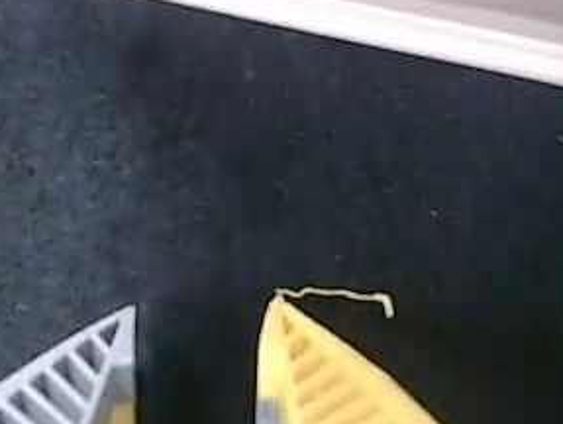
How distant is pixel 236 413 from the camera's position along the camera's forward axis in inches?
5.50

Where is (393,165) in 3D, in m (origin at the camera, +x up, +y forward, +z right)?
(0.007, 0.143, 0.018)

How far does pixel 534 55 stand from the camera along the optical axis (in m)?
0.141

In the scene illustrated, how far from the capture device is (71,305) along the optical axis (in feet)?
0.460

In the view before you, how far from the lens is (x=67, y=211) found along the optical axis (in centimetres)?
14.2

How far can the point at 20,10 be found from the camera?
0.144 meters

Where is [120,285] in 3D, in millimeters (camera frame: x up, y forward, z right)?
(-12, 141, -26)

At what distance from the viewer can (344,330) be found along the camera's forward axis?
14.1 centimetres

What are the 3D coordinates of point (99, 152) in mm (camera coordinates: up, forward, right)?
(10, 142, -30)

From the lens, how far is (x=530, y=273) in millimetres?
143

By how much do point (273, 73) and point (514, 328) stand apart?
55 millimetres

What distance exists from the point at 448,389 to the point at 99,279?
0.057 m

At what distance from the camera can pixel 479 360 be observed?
141mm

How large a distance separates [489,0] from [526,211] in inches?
1.34

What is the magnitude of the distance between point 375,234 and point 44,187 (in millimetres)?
54

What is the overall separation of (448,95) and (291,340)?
0.050m

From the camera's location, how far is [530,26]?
13.5 centimetres

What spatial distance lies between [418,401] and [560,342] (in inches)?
0.92
